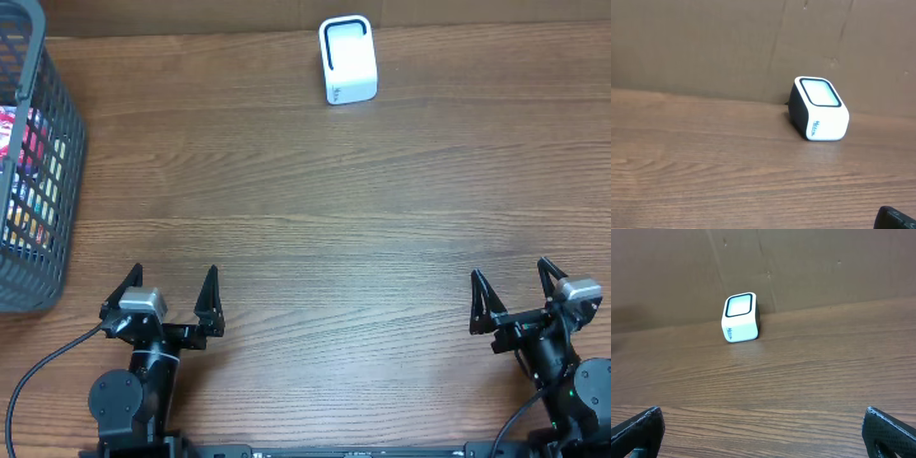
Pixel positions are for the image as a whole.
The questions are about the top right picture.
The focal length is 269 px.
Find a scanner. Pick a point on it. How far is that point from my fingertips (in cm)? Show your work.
Where the fingertips would meet: pixel (726, 221), depth ≈ 9.5 cm
Scanner: pixel (819, 108), depth ≈ 50.1 cm
Ahead = object depth - fingertip depth = 50.1 - 9.5 = 40.6 cm
Right of the fingertips ≈ 17.2 cm
Down from the fingertips ≈ -6.6 cm
Distance = sqrt(ahead^2 + right^2 + down^2) = sqrt(40.6^2 + 17.2^2 + (-6.6)^2) = 44.6 cm
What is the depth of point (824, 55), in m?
0.61
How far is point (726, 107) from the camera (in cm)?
59.4
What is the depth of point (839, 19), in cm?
57.4
